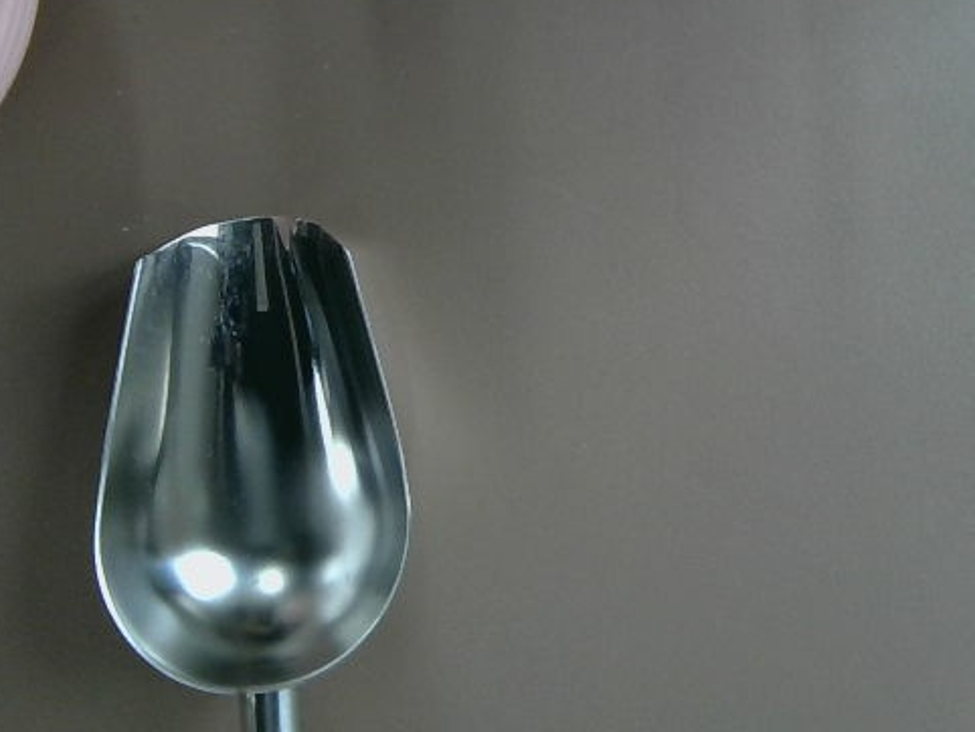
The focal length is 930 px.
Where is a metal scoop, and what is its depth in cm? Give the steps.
Pixel: (251, 540)
Edges: (102, 475), (403, 475)
Size in the image = 403 - 102 = 301 px
Physical size ≈ 9.5 cm
Distance from the camera = focal length * physical size / size in the image = 930 * 9.5 / 301 = 29.4 cm
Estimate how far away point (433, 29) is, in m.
0.327
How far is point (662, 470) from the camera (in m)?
0.335
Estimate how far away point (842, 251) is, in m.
0.336
